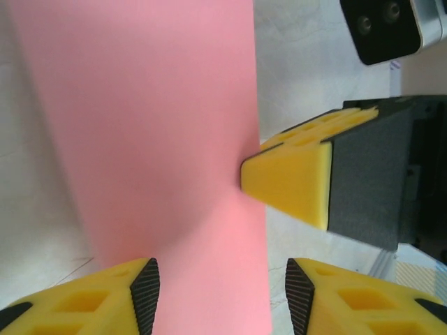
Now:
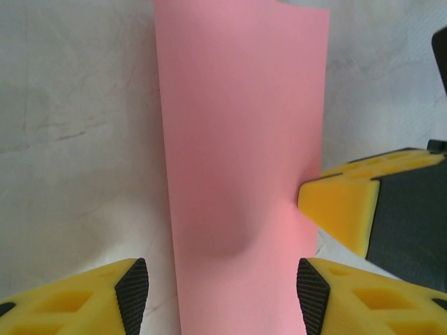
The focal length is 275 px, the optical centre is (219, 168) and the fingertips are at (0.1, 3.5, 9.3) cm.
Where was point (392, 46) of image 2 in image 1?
[307, 11]
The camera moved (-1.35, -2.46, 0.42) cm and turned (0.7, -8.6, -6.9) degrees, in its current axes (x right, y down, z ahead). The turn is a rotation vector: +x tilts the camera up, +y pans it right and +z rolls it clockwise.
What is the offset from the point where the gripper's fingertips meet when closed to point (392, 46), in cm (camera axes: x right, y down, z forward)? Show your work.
Same point in image 1: (307, 11)
Lens distortion: small
Corrected for the turn = (307, 11) rotated by (-0.7, 8.6, 6.9) degrees = (374, 20)
Disparity in y = 20 - 46 = -26 px
Pixels from centre = 20 - 168 = -148 px
Depth = (focal length × move down - pixels from centre × move ahead) / disparity = (275 × (-2.46) - (-148) × 0.42) / (-26) = (-676.5 - (-62.16)) / (-26) = -614.34 / (-26) = 23.6 cm
Right of the camera ≈ 15.1 cm
Down from the camera ≈ -10.6 cm
From the fingertips = (right, down, depth) - fingertips = (15.1, -10.6, 23.6) - (0.1, 3.5, 9.3) = (15.0, -14.1, 14.3) cm
If I closed now, would that point be between the fingertips? no
